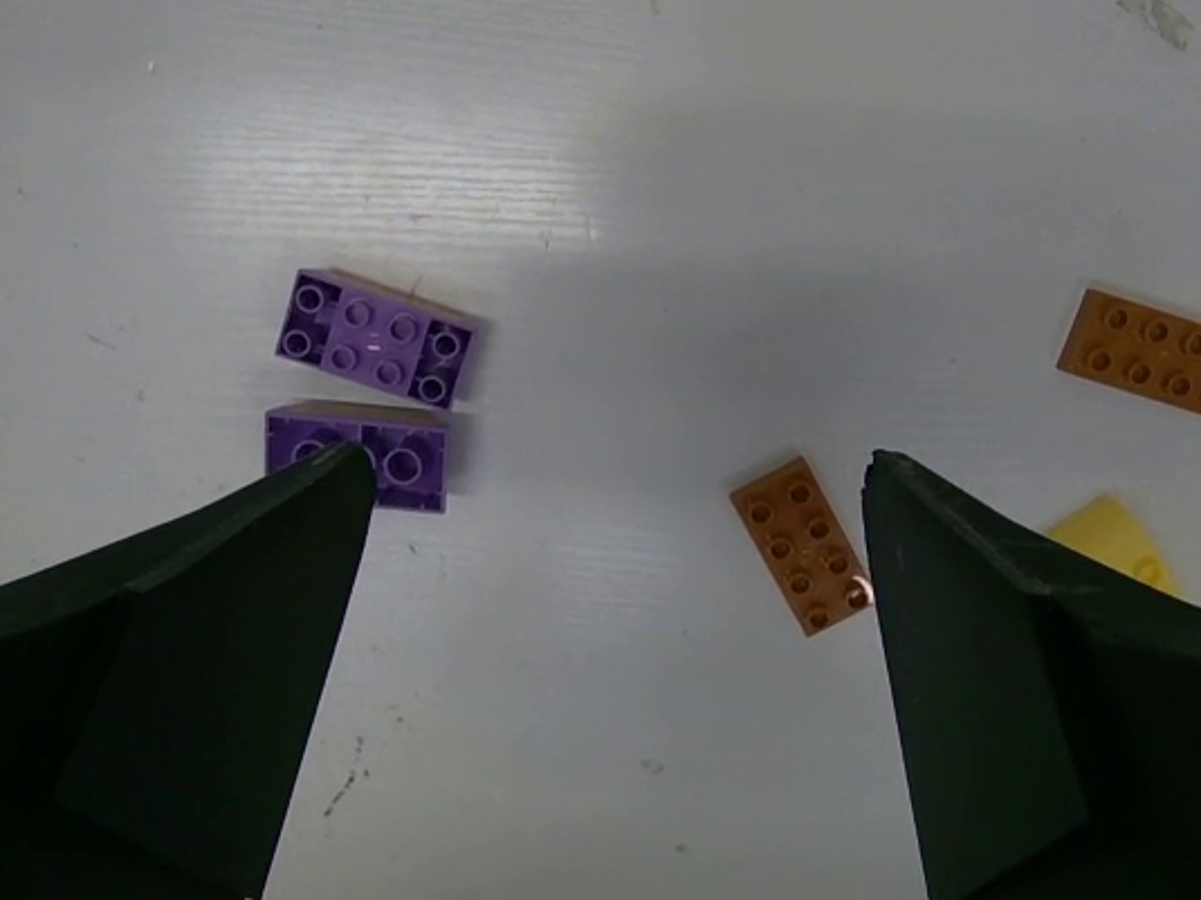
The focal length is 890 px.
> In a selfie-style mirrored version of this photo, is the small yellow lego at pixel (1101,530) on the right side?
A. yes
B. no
B
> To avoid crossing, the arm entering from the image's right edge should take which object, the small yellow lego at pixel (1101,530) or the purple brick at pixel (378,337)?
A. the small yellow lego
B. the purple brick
A
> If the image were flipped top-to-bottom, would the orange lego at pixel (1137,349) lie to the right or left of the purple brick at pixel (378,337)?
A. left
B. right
B
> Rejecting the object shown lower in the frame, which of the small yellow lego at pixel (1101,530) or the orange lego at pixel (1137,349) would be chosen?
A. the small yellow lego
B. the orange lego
B
